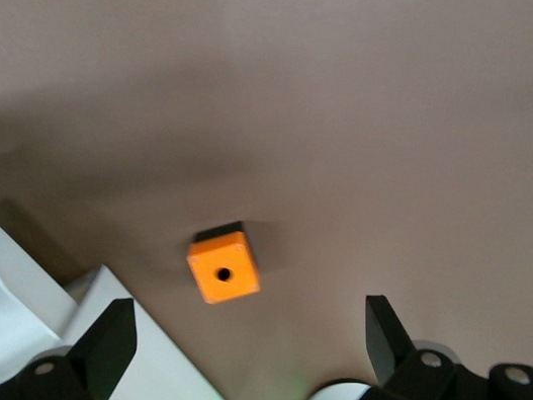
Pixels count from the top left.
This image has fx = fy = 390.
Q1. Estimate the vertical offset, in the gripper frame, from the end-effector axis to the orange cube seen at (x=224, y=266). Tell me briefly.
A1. You'd move 4.8 inches down.

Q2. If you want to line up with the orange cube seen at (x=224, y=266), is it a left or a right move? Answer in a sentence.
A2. Relative to the end effector, the orange cube seen at (x=224, y=266) falls on the left.

